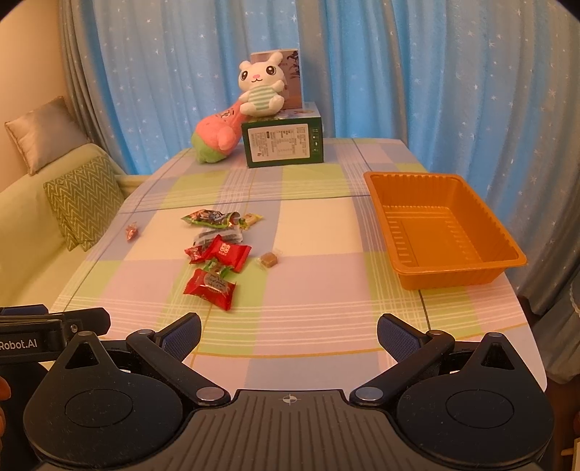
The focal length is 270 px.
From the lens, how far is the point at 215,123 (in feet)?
2.293

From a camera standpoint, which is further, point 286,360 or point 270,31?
point 270,31

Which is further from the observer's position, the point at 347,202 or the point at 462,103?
the point at 462,103

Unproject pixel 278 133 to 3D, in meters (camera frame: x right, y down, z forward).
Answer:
(-0.026, -0.291, 0.631)

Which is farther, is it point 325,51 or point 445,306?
point 325,51

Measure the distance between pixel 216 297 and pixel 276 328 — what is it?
9.2cm

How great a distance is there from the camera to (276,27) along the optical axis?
721mm

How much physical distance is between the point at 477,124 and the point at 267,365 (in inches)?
37.16

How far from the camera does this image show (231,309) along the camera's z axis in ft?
1.157

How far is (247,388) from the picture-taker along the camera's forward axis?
0.266 meters

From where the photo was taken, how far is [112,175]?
118.1cm

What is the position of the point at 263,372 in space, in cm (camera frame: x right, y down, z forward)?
(-2.8, 13.6, 28.0)

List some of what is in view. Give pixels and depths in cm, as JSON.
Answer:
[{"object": "small brown candy", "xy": [268, 259], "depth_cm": 40.9}, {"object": "red packet", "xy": [210, 288], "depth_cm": 34.3}, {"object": "orange tray", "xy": [445, 232], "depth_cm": 42.9}]

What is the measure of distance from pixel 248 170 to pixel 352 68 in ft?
1.781

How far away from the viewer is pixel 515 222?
2.793 feet

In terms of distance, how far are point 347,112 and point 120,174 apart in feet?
4.148

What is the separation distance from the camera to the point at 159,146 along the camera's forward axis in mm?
1240

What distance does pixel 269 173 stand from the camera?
65.3 cm
